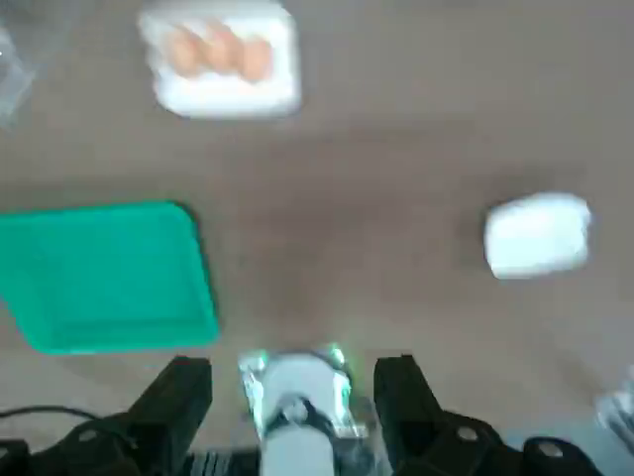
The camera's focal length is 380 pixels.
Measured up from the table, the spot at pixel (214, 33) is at 2.3 cm.
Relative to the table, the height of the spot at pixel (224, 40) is 3.1 cm.
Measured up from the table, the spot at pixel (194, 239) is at 1.8 cm.
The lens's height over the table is 54.5 cm.
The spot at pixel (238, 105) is 1.6 cm above the table.
